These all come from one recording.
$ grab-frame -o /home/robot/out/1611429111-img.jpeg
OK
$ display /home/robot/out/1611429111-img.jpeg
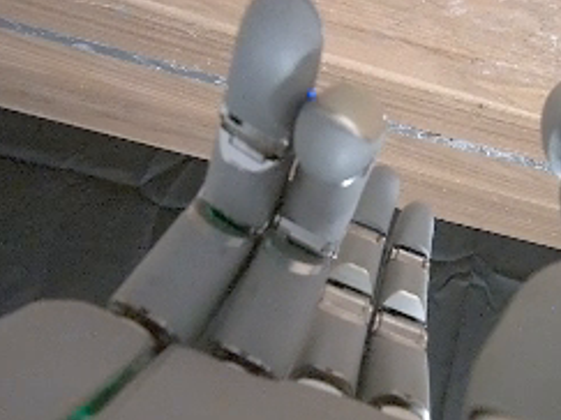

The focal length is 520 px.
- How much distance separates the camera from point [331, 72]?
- Along the camera's viewing axis, point [331, 72] is 33.6 centimeters out.
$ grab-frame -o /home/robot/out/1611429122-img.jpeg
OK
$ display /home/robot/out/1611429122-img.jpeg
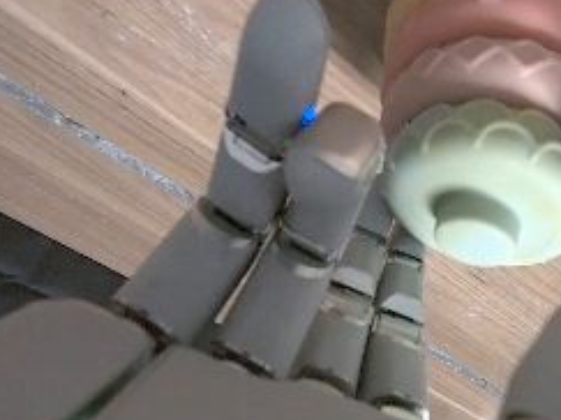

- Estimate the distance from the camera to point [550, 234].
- Point [550, 234] is at a depth of 12.9 centimeters.
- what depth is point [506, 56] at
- Point [506, 56] sits 12.2 centimeters from the camera.
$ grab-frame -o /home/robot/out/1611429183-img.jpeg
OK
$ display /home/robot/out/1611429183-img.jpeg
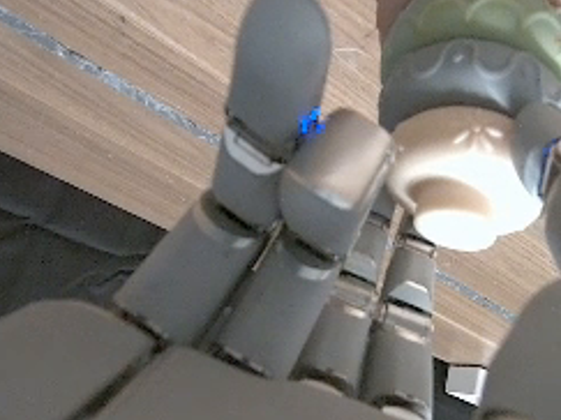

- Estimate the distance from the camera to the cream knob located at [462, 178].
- The cream knob located at [462, 178] has a depth from the camera of 12.9 centimeters.
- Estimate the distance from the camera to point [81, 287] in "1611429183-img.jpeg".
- Measured from the camera, point [81, 287] in "1611429183-img.jpeg" is 57.6 centimeters away.
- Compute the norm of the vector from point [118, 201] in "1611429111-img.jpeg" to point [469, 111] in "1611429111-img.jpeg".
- Going straight from point [118, 201] in "1611429111-img.jpeg" to point [469, 111] in "1611429111-img.jpeg" covers 44.0 centimeters.
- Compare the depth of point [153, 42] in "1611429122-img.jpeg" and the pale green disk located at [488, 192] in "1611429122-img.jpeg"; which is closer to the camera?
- Of point [153, 42] in "1611429122-img.jpeg" and the pale green disk located at [488, 192] in "1611429122-img.jpeg", nearest the camera position is the pale green disk located at [488, 192] in "1611429122-img.jpeg".
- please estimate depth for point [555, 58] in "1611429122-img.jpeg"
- Measured from the camera, point [555, 58] in "1611429122-img.jpeg" is 12.1 centimeters away.
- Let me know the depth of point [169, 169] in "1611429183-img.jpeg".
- Looking through the camera, point [169, 169] in "1611429183-img.jpeg" is about 47.7 centimeters away.
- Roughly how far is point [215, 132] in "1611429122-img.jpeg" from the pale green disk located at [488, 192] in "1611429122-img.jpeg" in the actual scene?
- The Euclidean distance from point [215, 132] in "1611429122-img.jpeg" to the pale green disk located at [488, 192] in "1611429122-img.jpeg" measures 19.8 centimeters.
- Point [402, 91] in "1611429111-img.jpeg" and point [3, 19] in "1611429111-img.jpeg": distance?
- Measured point to point, point [402, 91] in "1611429111-img.jpeg" and point [3, 19] in "1611429111-img.jpeg" are 28.2 centimeters apart.
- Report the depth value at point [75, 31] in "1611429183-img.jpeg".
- Point [75, 31] in "1611429183-img.jpeg" sits 34.4 centimeters from the camera.
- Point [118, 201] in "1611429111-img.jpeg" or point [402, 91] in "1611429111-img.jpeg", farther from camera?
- Of point [118, 201] in "1611429111-img.jpeg" and point [402, 91] in "1611429111-img.jpeg", the one farther from the camera is point [118, 201] in "1611429111-img.jpeg".
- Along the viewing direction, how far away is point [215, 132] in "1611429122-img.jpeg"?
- The picture puts point [215, 132] in "1611429122-img.jpeg" at a depth of 30.1 centimeters.
